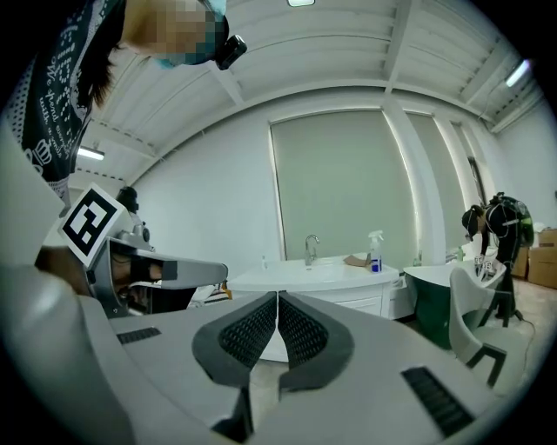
Estimate how far from the lens the point at column 184, row 158 is. (Unit: feet) about 6.3 feet
Work out whether the point at column 248, row 117 or the point at column 397, row 235 is the more distant one. the point at column 248, row 117
Along the viewing direction, how far away is the point at column 256, row 211? (Unit: feet) about 4.6 feet
Depth check: is the point at column 244, row 268 in front of the point at column 209, row 161 from the camera's point of view? True or false? true
The point at column 290, row 177 is less than 7 feet from camera, true? True or false? true
how far away is the point at column 209, row 161 from the point at column 244, row 268
(Unit: feet) about 5.3 feet
